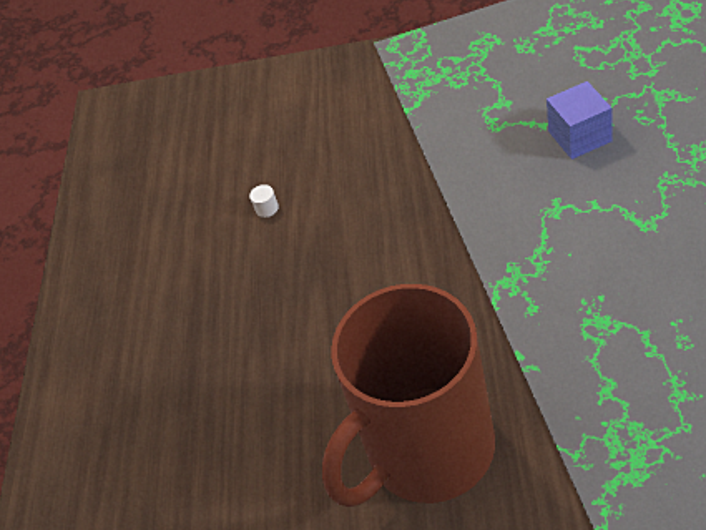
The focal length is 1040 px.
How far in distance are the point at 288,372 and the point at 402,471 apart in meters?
0.13

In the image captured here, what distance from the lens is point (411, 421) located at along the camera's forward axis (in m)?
0.53

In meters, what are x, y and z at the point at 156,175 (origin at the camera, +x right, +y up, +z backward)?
(-0.155, 0.071, -0.824)

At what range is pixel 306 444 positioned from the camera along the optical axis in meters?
0.65

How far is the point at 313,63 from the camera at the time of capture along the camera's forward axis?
0.87 metres

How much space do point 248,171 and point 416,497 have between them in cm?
31.2

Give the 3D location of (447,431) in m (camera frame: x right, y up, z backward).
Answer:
(0.050, -0.088, -0.550)

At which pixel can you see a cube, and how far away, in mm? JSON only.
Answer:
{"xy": [578, 120], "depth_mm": 724}

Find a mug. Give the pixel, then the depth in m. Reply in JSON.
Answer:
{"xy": [401, 366], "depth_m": 0.626}

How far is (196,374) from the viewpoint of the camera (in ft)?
2.29

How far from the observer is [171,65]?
198.0 cm

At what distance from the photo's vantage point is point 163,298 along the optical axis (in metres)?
0.74

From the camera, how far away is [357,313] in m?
0.57

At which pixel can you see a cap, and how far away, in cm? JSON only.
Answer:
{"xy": [264, 201], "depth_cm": 76.0}

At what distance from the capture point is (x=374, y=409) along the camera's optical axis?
1.748ft
